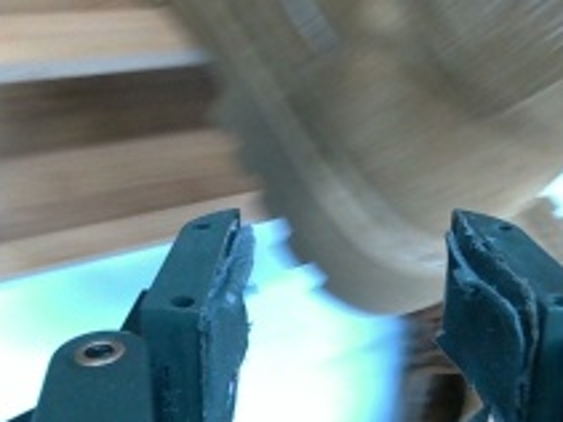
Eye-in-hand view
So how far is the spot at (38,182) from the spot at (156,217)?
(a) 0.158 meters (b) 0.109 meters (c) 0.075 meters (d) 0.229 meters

c

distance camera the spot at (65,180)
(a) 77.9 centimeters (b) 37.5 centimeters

b

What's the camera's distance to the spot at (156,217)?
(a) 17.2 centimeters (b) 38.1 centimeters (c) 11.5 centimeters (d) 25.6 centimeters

b

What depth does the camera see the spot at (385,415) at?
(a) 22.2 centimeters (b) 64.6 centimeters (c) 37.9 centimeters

c

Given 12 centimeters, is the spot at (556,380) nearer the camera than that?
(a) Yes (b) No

a

